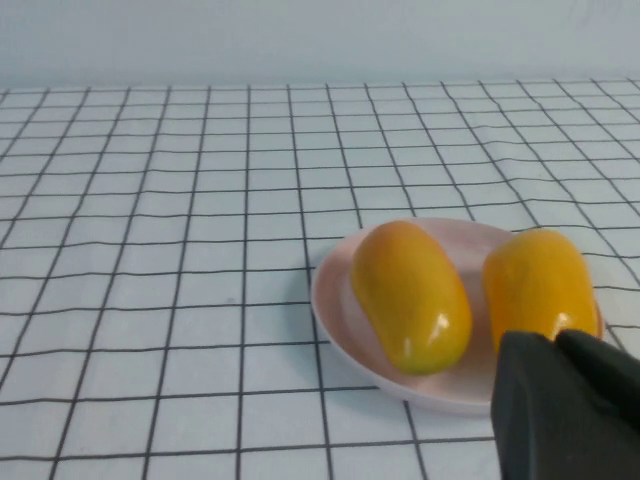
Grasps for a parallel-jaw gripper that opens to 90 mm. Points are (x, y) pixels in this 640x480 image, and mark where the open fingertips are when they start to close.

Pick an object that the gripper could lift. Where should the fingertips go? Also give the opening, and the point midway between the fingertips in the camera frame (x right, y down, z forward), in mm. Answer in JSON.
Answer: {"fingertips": [[346, 317], [469, 292]], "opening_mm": 83, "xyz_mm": [59, 36, 382]}

